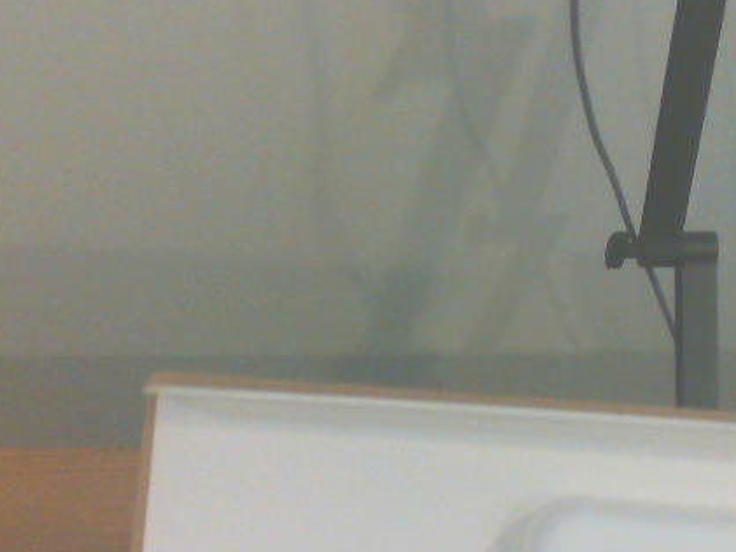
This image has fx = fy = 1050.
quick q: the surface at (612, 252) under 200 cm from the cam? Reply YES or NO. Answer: YES
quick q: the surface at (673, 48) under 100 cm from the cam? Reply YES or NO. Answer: YES
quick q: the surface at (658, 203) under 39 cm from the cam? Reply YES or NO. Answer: NO
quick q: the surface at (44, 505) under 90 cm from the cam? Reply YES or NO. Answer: YES
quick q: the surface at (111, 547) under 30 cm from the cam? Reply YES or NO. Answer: NO
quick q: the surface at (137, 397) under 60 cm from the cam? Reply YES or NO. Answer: NO
